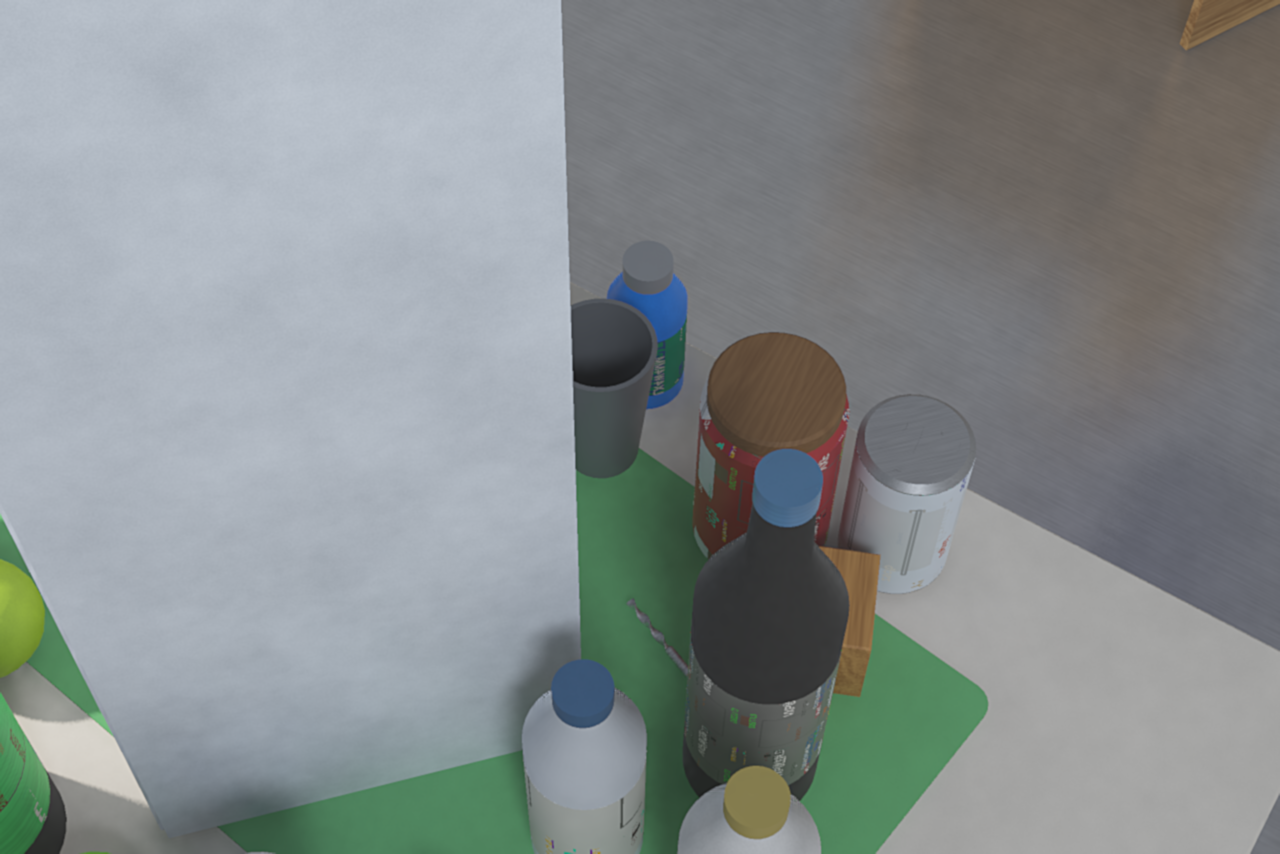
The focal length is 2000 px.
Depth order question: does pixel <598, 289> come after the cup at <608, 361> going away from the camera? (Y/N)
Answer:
Y
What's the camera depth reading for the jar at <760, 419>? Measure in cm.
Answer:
About 107.0 centimetres from the camera.
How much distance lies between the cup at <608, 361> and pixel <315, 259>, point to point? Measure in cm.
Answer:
It's about 49.0 centimetres.
